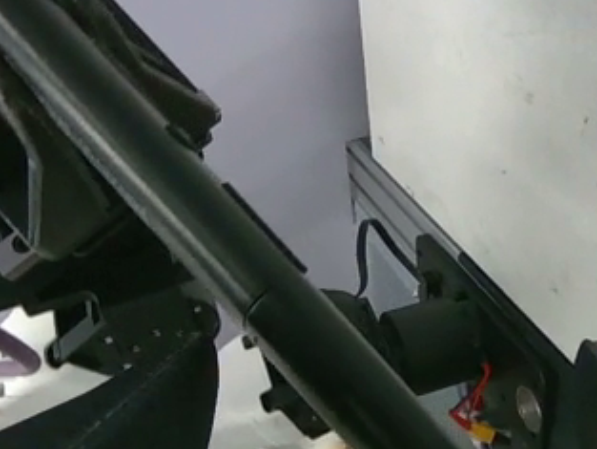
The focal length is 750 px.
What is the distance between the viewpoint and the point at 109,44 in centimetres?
16.7

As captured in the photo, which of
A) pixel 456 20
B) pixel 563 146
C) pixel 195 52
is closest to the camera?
pixel 563 146

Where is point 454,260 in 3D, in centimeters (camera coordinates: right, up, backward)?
(11.4, -2.6, -53.7)

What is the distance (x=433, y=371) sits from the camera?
489 mm

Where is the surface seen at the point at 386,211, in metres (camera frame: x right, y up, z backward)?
(0.082, 0.012, -0.690)

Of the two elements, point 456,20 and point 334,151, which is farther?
point 334,151

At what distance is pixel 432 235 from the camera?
1.889ft

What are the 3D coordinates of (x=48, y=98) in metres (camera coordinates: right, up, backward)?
(-0.043, 0.022, -0.141)

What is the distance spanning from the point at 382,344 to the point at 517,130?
0.170 meters

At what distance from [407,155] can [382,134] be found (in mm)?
58

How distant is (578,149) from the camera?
0.351 metres

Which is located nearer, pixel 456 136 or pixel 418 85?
pixel 456 136

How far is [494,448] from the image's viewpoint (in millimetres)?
530

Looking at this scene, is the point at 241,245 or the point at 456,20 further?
the point at 456,20

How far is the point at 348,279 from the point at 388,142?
0.236m

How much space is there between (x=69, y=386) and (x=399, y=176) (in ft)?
1.134

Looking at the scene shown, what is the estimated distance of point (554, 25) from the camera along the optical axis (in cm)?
35.0

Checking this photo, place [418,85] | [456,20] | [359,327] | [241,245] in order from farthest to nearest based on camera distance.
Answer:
[418,85] → [359,327] → [456,20] → [241,245]

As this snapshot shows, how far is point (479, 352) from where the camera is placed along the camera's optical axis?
49.4 centimetres

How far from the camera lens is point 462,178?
0.501 meters

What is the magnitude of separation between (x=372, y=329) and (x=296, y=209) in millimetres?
308

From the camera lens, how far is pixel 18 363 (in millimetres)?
377

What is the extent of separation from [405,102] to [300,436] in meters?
0.264
